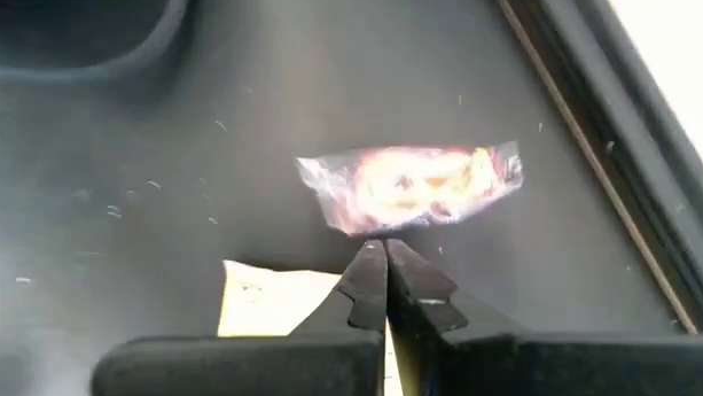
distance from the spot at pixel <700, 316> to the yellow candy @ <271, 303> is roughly 156 millimeters
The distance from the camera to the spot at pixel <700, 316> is 136 millimeters.
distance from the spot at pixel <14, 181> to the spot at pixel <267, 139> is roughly 104 millimeters
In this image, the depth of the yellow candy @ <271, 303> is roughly 131 millimeters.
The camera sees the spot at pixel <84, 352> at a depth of 144 millimeters.
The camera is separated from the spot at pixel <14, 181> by 145 millimeters.
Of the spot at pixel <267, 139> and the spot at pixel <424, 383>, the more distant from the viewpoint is the spot at pixel <267, 139>.
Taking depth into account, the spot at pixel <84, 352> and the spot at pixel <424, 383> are 145 millimeters apart.
